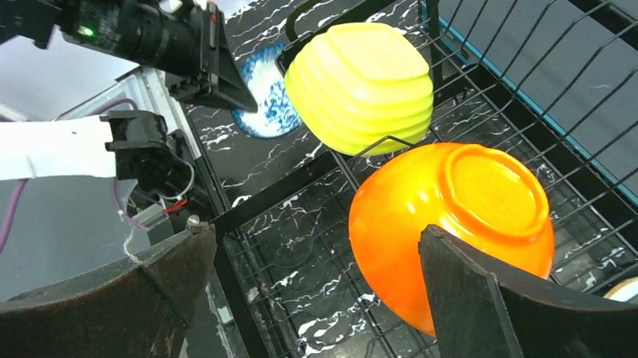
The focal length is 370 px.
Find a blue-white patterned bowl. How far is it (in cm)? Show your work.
Position in the image: (269, 123)
Opposite edges: (253, 55), (271, 138)
Size in pixels = sqrt((271 - 253)^2 + (138 - 55)^2) = 85 px
Actual size ≈ 10.4 cm
Depth = focal length * actual size / size in pixels = 370 * 10.4 / 85 = 45.3 cm
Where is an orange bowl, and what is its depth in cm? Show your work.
Position in the image: (455, 186)
Opposite edges: (363, 273), (539, 182)
Size in pixels = sqrt((539 - 363)^2 + (273 - 182)^2) = 198 px
Actual size ≈ 9.7 cm
Depth = focal length * actual size / size in pixels = 370 * 9.7 / 198 = 18.1 cm
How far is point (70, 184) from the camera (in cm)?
63.6
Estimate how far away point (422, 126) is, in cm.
25.7
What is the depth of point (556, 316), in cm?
6.0
